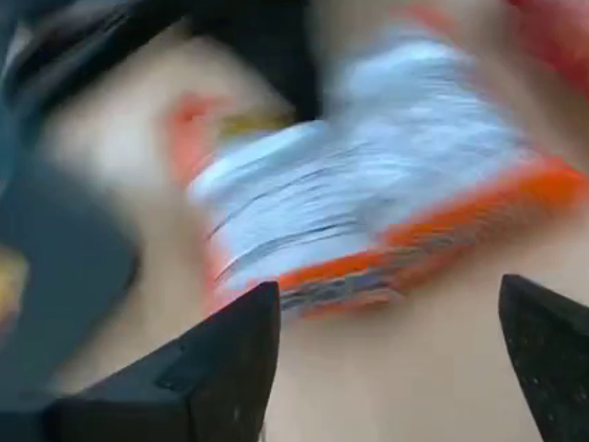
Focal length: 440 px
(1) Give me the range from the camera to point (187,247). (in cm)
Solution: 24.4 cm from the camera.
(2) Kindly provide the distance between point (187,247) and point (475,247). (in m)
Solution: Straight line: 0.153 m.
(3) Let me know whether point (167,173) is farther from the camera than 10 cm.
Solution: Yes.
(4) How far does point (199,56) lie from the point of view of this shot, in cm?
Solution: That's 30.8 cm.
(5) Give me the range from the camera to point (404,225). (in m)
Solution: 0.143 m from the camera.
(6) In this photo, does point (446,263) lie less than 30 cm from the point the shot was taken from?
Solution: Yes.
